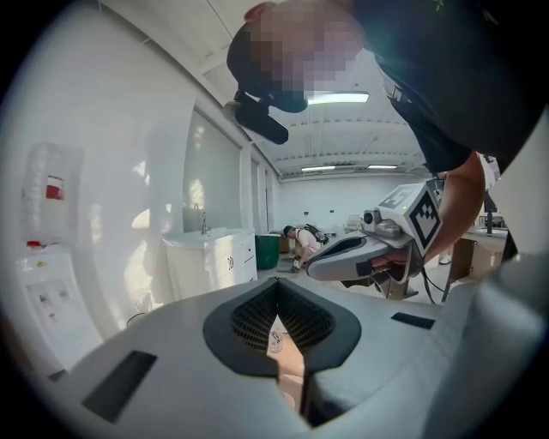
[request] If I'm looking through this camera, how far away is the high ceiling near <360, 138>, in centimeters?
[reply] 299.3 centimeters
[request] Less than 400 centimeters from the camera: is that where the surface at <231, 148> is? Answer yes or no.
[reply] yes
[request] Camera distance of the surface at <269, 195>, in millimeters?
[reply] 4826 millimeters
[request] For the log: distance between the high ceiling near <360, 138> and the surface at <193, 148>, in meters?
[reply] 4.173 meters
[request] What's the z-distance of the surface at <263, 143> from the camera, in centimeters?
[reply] 340.8 centimeters
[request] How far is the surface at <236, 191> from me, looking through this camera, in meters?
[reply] 2.797 meters
